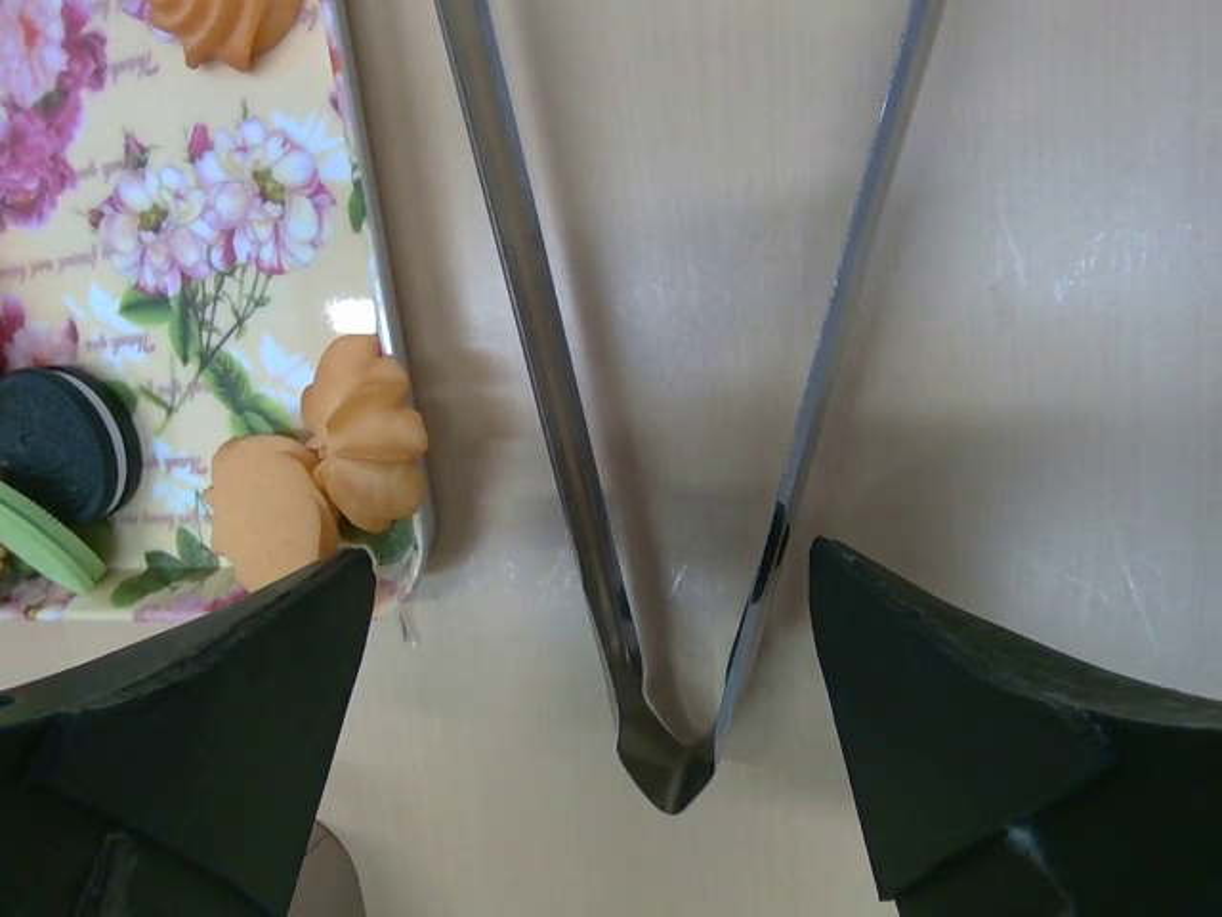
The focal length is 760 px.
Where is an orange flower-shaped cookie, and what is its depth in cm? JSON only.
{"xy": [371, 440], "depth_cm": 16.1}
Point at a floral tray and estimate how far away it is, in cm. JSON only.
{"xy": [193, 243], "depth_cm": 19.1}
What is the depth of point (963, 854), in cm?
8.3
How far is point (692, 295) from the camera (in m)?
0.155
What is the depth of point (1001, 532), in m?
0.144
